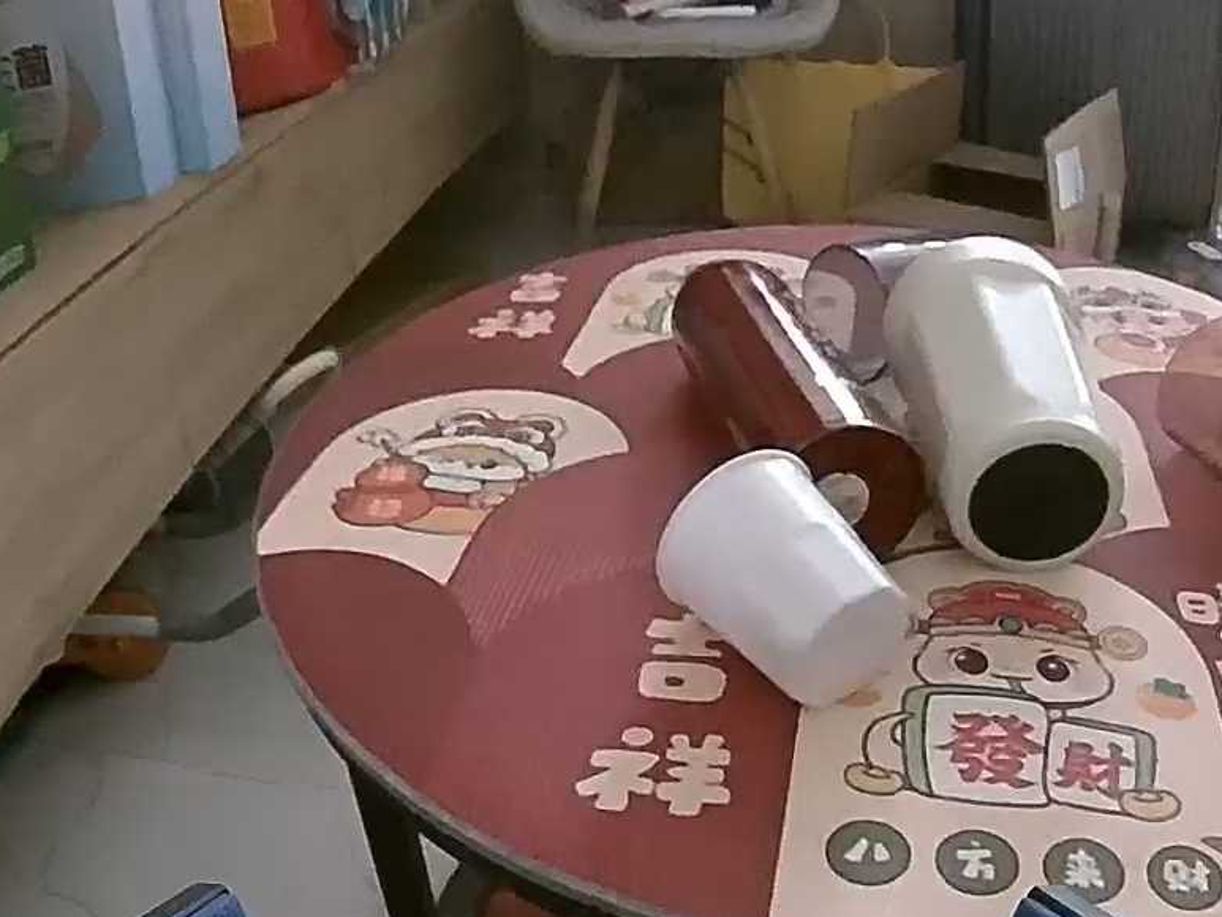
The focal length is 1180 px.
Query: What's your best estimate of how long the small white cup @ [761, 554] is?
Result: I'd put the small white cup @ [761, 554] at 3.2 inches.
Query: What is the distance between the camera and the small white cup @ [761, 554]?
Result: 14.1 inches or so.
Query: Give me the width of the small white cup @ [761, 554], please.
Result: The small white cup @ [761, 554]: about 2.1 inches.
